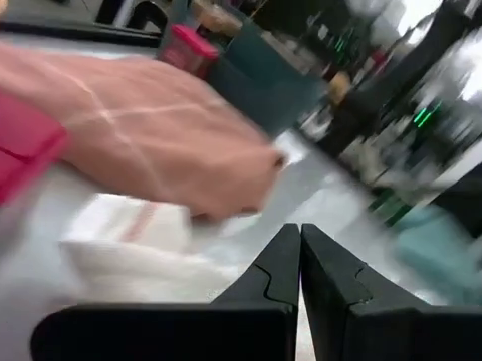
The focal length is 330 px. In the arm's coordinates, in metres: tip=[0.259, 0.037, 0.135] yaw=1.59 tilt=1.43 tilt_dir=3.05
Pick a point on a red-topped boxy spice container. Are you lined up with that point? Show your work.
Red-topped boxy spice container: at (5, 138)
Where the gripper would land if it went straight down: below the image
Error right in the image ≈ -0.112 m
Error up in the image ≈ 0.047 m
Image right, in the arm's axes = (cos(yaw), sin(yaw)) = (cos(1.59), sin(1.59)) = (-0.019, 1.000)
Image up, in the arm's axes = (-sin(yaw), cos(yaw)) = (-1.000, -0.019)
Move = error right * image right + error up * image up = -0.112 * (-0.019, 1.000) + 0.047 * (-1.000, -0.019) = (-0.045, -0.113) m
Target = tip + move = (0.259, 0.037) + (-0.045, -0.113) = (0.214, -0.076) m
Distance to move = sqrt((-0.045)^2 + (-0.113)^2) = 0.122 m
Lined up (within 0.02 m)? 0.122 >= 0.02, so no
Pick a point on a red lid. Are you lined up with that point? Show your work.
Red lid: at (202, 46)
Where the gripper would land if it went straight down: below the image
Error right in the image ≈ -0.091 m
Error up in the image ≈ 0.394 m
Image right, in the arm's axes = (cos(yaw), sin(yaw)) = (cos(1.59), sin(1.59)) = (-0.019, 1.000)
Image up, in the arm's axes = (-sin(yaw), cos(yaw)) = (-1.000, -0.019)
Move = error right * image right + error up * image up = -0.091 * (-0.019, 1.000) + 0.394 * (-1.000, -0.019) = (-0.392, -0.098) m
Target = tip + move = (0.259, 0.037) + (-0.392, -0.098) = (-0.133, -0.061) m
Distance to move = sqrt((-0.392)^2 + (-0.098)^2) = 0.404 m
Lined up (within 0.02 m)? 0.404 >= 0.02, so no
